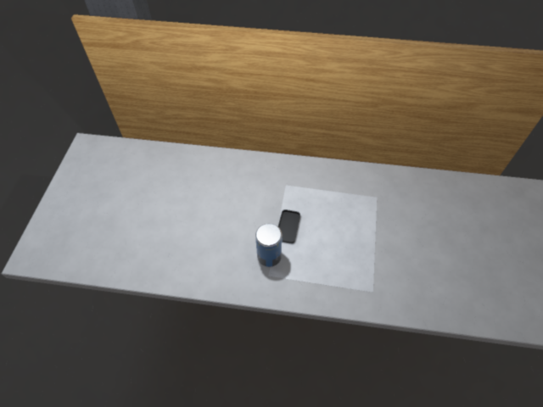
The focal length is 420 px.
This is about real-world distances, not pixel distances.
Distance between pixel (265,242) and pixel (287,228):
17.4 cm
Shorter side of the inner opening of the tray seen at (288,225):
5.2 cm
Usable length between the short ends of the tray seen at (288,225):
9.8 cm
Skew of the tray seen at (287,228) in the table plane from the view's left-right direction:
77 deg
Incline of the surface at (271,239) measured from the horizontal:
2 deg
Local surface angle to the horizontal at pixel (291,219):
0 deg
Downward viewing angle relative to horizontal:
56 deg
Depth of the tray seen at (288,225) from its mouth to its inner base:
1.1 cm
